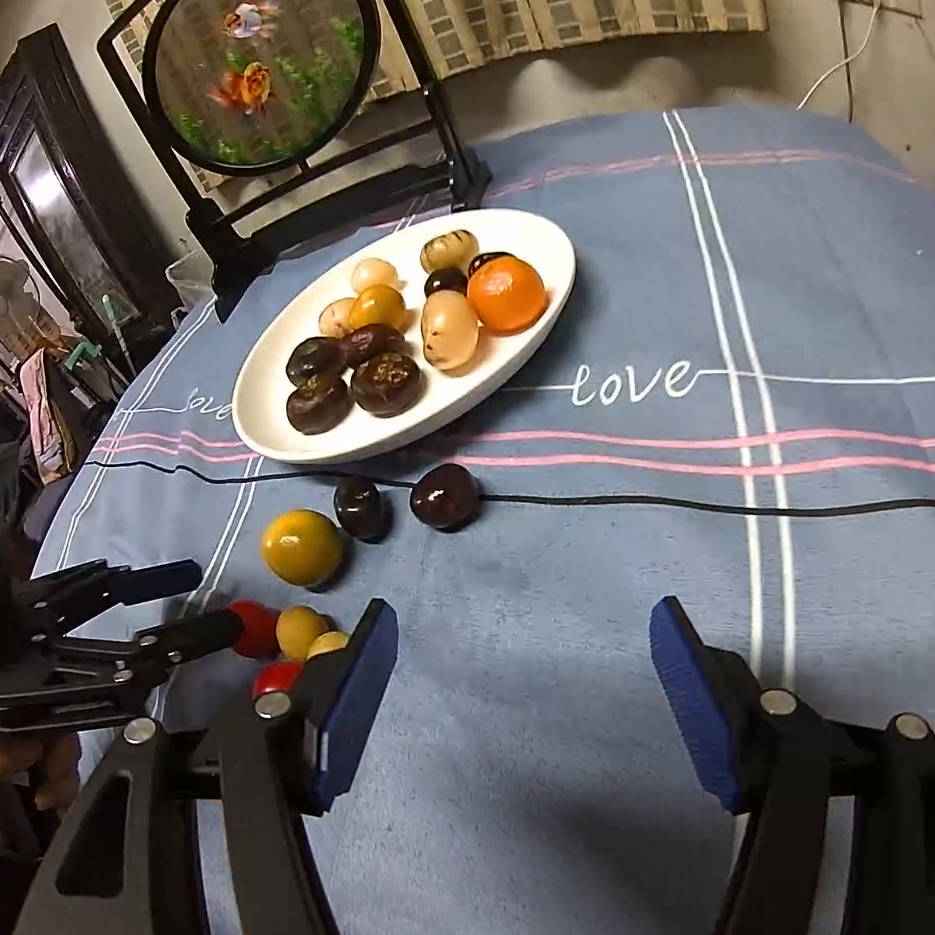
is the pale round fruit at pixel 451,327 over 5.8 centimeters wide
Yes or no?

No.

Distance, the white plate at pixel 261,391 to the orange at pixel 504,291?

19.7 centimeters.

